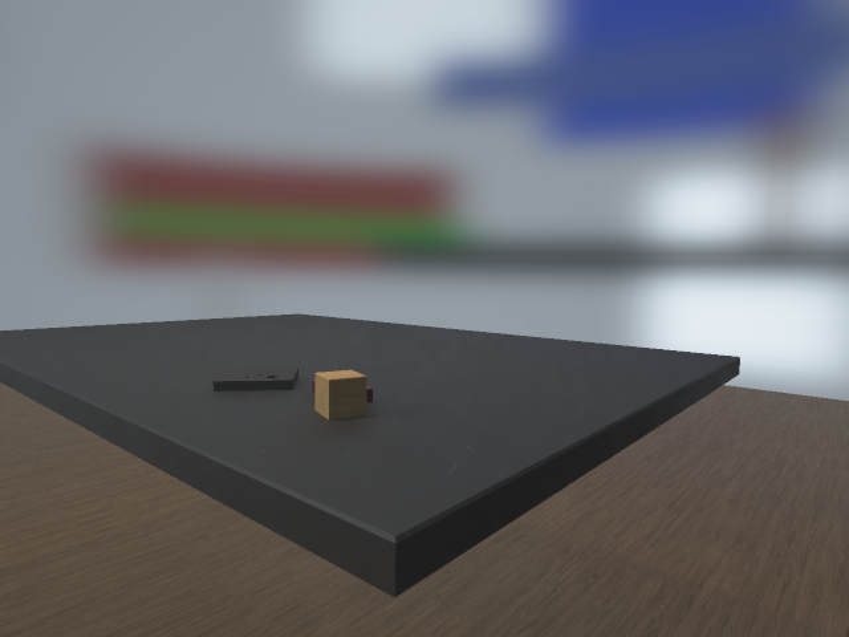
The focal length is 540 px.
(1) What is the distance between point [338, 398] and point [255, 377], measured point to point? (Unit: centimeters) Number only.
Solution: 16
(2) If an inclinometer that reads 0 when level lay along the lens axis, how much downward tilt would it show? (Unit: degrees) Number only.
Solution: 5
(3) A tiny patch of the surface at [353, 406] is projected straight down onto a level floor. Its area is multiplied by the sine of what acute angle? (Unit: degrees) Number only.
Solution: 0
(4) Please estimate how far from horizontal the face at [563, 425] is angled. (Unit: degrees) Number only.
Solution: 0
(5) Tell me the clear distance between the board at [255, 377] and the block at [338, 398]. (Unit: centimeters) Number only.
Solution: 9
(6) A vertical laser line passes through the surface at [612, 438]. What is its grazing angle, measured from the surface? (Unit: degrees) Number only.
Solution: 0
